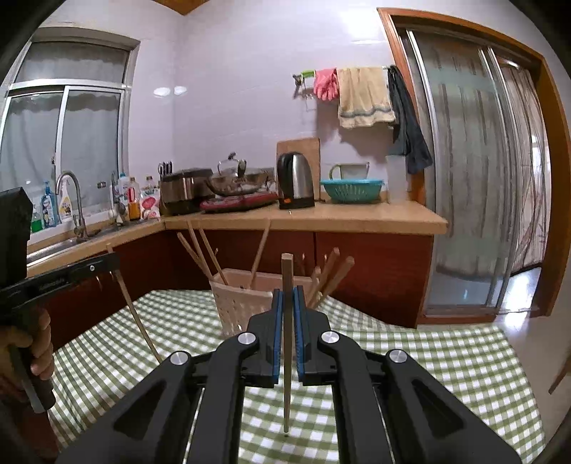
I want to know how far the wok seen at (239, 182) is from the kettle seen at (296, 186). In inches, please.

11.0in

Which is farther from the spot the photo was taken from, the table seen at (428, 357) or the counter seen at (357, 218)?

the counter

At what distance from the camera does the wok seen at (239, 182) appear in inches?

37.1in

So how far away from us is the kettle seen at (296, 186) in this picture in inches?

32.5in

